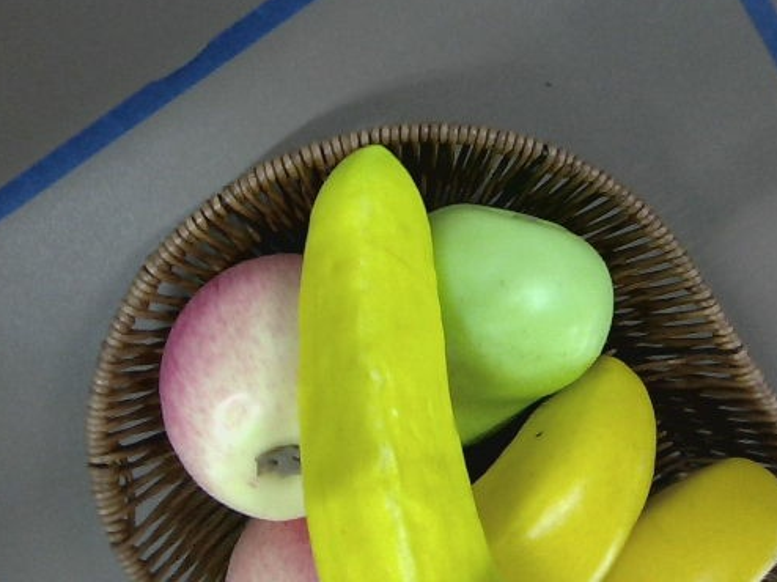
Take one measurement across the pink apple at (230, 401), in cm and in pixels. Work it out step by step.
Actual span ≈ 7.2 cm
Opposite edges: (230, 268), (231, 507)
Span in the image = √((231 − 230)² + (507 − 268)²) = 239 px
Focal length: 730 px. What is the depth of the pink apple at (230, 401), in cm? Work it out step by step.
Depth = focal length × actual span ÷ span in the image = 730 × 7.2 ÷ 239 = 22.0 cm
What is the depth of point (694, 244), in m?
0.294
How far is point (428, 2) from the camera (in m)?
0.268
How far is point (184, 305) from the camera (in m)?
0.254
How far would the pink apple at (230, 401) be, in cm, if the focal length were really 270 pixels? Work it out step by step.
Depth = focal length × actual span ÷ span in the image = 270 × 7.2 ÷ 239 = 8.1 cm
